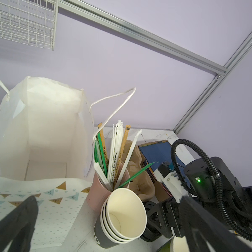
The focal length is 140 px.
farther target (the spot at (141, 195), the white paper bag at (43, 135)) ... the spot at (141, 195)
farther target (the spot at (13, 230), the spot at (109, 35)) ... the spot at (109, 35)
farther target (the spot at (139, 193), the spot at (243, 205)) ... the spot at (139, 193)
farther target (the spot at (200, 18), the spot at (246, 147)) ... the spot at (246, 147)
